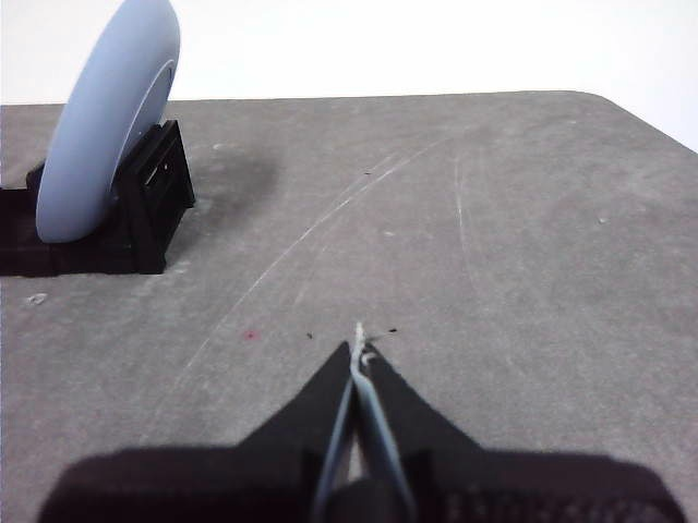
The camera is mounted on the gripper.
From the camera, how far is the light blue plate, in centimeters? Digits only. 28.8
